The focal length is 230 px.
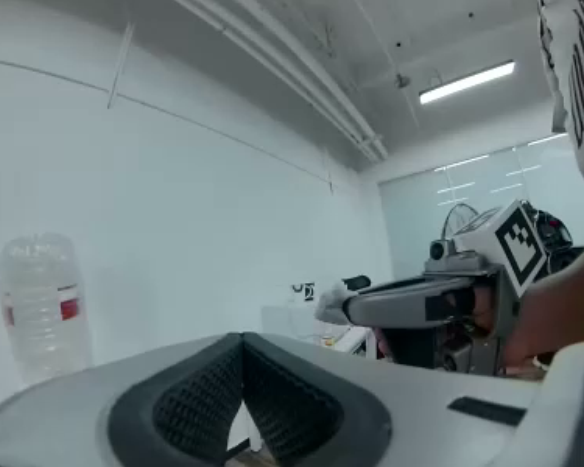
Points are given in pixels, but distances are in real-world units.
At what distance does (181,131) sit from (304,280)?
140.1 cm

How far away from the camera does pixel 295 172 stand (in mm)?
2073

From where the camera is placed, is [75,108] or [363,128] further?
[363,128]

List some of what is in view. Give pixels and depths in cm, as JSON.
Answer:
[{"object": "pale blob", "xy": [332, 302], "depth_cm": 18.8}]

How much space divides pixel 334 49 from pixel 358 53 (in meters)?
0.418

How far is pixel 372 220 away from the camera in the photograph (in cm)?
327.8

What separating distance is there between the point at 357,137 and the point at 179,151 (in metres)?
2.087

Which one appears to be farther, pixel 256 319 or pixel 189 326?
pixel 256 319

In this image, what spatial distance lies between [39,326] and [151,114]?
3.759ft

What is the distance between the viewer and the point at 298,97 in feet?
8.007

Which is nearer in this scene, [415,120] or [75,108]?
[75,108]

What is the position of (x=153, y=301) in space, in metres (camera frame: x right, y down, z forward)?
(-0.621, 0.323, 0.934)

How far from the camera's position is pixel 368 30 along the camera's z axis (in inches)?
78.11

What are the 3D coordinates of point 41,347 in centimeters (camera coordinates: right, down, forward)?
(-67.9, 34.6, 39.3)

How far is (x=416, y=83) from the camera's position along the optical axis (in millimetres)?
2505

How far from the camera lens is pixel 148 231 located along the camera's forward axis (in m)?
0.966

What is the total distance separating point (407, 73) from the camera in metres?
2.399

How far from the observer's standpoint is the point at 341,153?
309.8 cm
